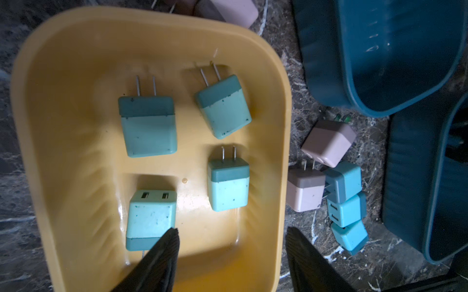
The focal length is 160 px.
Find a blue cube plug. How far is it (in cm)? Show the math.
Position in the image: (151, 210)
Endpoints: (128, 219), (174, 222)
Apparent span = √((174 − 128)² + (222 − 219)²) = 46 px
Physical span ≈ 4.0 cm
Distance from the camera = focal length × physical span ÷ apparent span = 160 × 4.0 ÷ 46 = 13.9 cm
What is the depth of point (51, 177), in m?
0.099
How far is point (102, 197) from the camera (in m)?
0.149
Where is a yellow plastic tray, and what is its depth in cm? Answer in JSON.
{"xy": [83, 56], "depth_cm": 11.1}
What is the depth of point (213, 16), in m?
0.134
